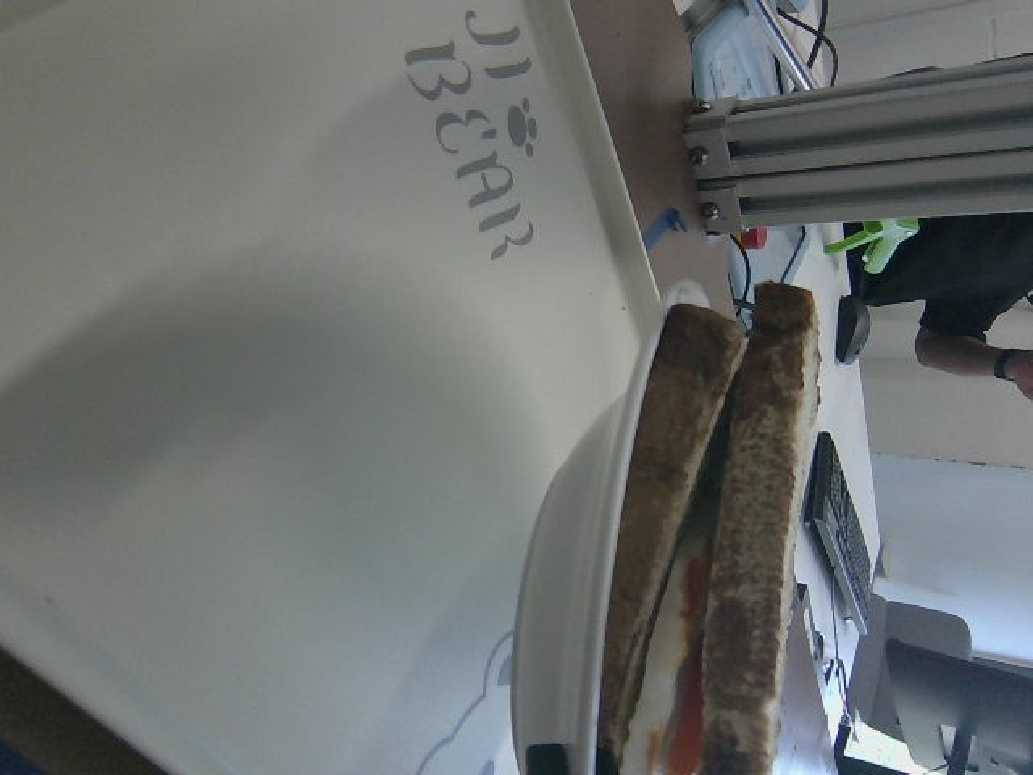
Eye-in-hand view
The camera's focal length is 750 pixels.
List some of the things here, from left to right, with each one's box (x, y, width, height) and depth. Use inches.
1. white tray: [0, 0, 660, 775]; 8.0 in
2. white tray: [512, 283, 195, 492]; 5.3 in

